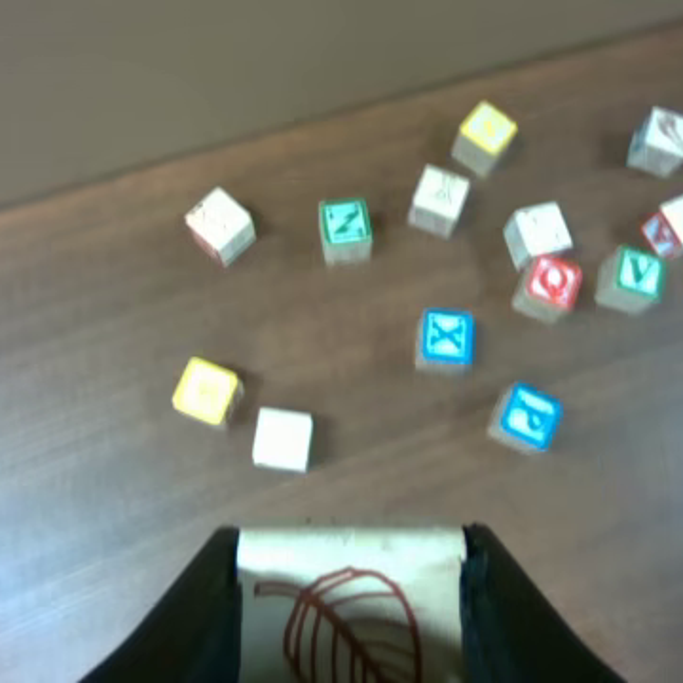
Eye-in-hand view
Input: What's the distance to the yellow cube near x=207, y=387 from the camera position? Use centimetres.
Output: approximately 35.6 cm
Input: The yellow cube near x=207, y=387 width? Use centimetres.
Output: approximately 3.5 cm
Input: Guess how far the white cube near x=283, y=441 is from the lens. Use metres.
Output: approximately 0.351 m
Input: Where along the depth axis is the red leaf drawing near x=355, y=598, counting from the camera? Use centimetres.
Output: approximately 7.7 cm
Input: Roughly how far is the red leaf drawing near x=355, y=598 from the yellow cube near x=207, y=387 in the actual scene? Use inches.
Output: approximately 11.5 in
